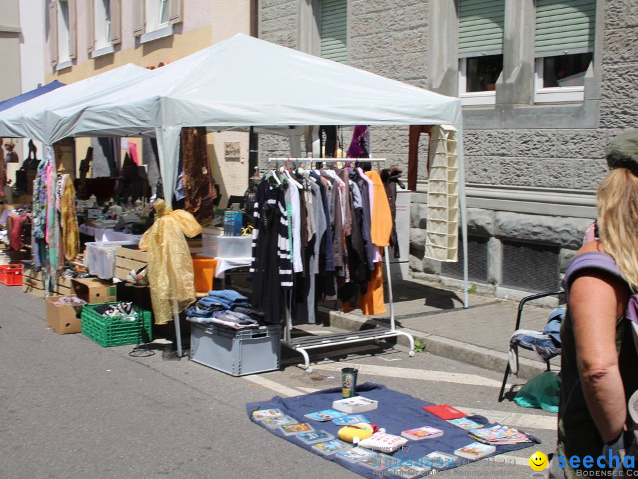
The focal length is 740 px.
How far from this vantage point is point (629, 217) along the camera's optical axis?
2235mm

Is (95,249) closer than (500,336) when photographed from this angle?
No

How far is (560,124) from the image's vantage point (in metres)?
9.35

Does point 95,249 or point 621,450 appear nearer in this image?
point 621,450

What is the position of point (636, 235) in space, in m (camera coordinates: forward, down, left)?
(2.21, -0.01, -0.95)

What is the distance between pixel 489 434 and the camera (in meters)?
5.16

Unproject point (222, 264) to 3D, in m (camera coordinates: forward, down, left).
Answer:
(8.02, 0.27, 1.04)

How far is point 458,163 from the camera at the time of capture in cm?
895

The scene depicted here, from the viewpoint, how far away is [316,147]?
34.7 feet

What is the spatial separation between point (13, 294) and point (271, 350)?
5.91 meters

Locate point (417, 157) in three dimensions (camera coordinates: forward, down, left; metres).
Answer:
(10.19, -1.14, -1.37)

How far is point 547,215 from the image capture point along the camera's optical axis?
9.40 metres

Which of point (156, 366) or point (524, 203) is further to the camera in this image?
point (524, 203)

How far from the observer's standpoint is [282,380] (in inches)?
268

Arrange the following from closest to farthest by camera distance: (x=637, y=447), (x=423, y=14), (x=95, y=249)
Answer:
(x=637, y=447) → (x=95, y=249) → (x=423, y=14)

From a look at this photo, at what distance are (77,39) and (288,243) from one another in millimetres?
18114

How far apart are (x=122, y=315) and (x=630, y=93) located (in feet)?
21.0

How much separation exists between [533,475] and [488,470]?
0.90ft

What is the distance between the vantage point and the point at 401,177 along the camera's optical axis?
1175 cm

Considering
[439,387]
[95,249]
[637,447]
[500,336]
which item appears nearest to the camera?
[637,447]

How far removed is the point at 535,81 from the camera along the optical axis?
9.97 m

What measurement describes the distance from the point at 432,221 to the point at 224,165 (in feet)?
24.8

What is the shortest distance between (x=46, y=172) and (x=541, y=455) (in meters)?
8.52
